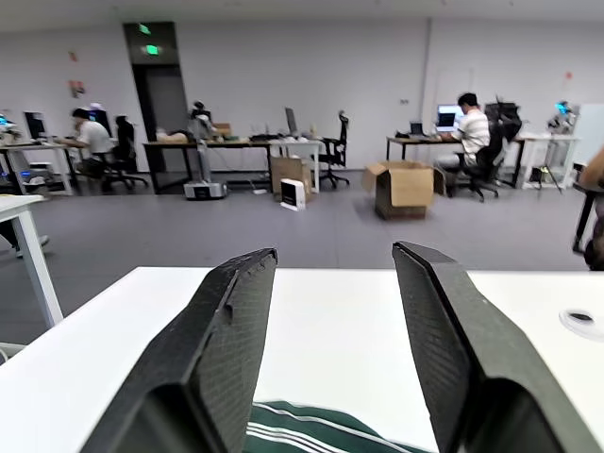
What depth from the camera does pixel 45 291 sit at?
1.03 metres

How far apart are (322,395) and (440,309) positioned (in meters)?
0.27

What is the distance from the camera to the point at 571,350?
13.80 inches

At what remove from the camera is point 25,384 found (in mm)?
312

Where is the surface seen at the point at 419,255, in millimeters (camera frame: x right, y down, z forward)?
(29, 4, 79)

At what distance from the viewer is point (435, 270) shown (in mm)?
71

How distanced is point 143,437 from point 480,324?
0.217 ft

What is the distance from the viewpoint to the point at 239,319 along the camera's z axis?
0.227 ft

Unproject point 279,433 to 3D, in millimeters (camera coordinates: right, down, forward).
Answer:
(-29, 165, 247)

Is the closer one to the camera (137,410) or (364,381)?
(137,410)

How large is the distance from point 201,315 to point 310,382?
11.06 inches

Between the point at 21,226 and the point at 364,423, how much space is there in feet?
4.39

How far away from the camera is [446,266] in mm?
72

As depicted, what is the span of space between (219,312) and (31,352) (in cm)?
46.6

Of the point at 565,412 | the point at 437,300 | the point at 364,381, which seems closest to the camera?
the point at 565,412

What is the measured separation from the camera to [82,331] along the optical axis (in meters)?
0.39

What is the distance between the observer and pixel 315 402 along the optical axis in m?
0.28

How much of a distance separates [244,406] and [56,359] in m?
0.42

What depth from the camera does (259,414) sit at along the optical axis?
265 mm

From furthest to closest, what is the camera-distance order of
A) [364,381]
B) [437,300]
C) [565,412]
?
[364,381], [437,300], [565,412]

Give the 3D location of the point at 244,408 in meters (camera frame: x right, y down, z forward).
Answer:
(-0.016, 0.040, 0.069)

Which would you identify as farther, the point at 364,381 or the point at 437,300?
the point at 364,381
